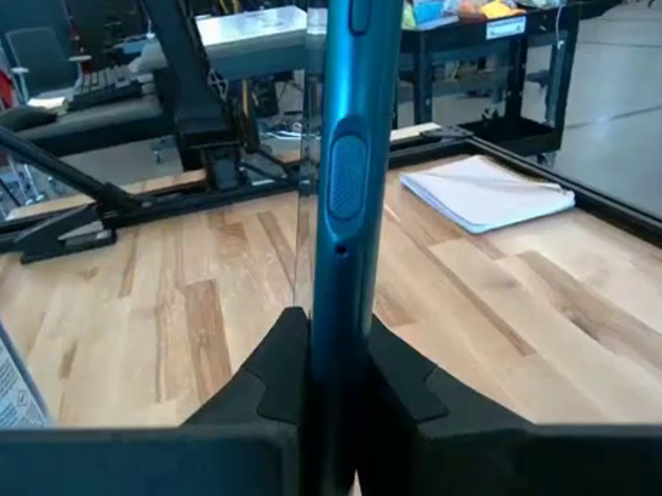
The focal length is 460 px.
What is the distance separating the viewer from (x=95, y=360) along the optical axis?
38.8cm

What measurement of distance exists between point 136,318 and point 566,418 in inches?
14.53

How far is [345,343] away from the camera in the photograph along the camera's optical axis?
0.244 ft

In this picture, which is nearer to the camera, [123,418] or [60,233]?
[123,418]

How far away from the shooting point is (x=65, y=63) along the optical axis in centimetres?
321.5

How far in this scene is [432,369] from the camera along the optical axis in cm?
7.5

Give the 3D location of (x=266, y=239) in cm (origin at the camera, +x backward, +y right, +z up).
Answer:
(-57.0, -8.1, 1.1)

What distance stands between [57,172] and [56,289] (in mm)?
179

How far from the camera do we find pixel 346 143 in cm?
6.7

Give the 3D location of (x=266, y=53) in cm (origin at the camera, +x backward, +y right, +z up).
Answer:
(-102.3, -14.5, 43.3)

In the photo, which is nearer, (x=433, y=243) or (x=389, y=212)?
(x=433, y=243)

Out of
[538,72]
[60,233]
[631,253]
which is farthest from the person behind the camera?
[538,72]

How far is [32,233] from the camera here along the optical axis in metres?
0.57

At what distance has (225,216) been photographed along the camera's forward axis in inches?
25.40

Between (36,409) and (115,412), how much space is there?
0.12m

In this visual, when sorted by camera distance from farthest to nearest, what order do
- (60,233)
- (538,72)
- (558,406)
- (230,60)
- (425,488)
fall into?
(538,72) > (230,60) > (60,233) > (558,406) > (425,488)

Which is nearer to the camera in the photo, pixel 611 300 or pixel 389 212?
pixel 611 300

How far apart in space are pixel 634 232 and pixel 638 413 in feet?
0.84

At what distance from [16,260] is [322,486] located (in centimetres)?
65.3

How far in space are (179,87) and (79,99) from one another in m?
0.59

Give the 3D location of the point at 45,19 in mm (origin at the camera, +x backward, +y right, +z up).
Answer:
(-3060, -2013, 1614)

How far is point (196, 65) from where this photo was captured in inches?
20.79

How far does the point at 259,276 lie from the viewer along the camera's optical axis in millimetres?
492
